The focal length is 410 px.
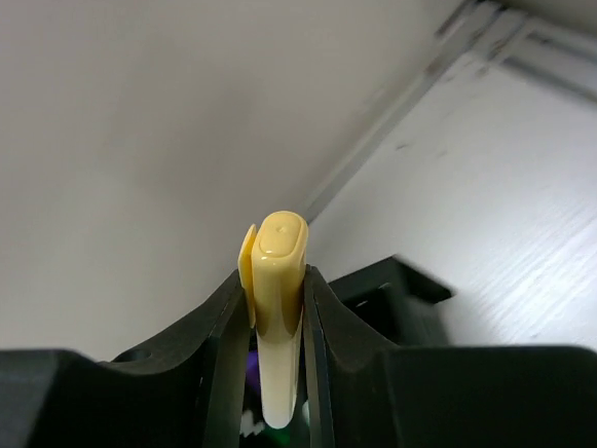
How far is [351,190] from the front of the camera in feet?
1.447

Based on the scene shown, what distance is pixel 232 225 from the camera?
43.8 cm

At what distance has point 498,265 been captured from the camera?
1.093ft

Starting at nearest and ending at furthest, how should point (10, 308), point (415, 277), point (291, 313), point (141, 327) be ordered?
point (291, 313) < point (415, 277) < point (10, 308) < point (141, 327)

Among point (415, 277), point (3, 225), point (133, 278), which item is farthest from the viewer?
point (133, 278)

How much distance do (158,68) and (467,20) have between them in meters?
0.321

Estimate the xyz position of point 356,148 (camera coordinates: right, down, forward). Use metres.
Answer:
(0.064, -0.084, 0.453)

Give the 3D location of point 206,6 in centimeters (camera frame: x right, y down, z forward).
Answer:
(-6.5, -15.2, 28.1)

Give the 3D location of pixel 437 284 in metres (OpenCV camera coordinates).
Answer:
(0.107, 0.047, 0.316)

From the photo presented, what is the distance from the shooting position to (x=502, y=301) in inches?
12.74

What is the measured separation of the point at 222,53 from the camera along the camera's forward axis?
31.0cm

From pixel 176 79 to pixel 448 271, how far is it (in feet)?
0.899

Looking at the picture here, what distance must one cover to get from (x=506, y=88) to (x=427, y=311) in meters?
0.227

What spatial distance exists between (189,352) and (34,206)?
11.85 inches

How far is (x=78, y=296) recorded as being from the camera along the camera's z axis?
1.281 ft

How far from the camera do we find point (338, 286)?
0.263 metres

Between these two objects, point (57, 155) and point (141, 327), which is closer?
point (57, 155)

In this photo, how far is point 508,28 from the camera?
1.296 ft

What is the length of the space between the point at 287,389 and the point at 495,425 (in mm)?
132

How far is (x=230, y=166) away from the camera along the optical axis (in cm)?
38.5

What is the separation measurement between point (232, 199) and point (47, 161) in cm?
17.0

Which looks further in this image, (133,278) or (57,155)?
(133,278)

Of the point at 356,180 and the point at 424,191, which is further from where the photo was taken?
the point at 356,180
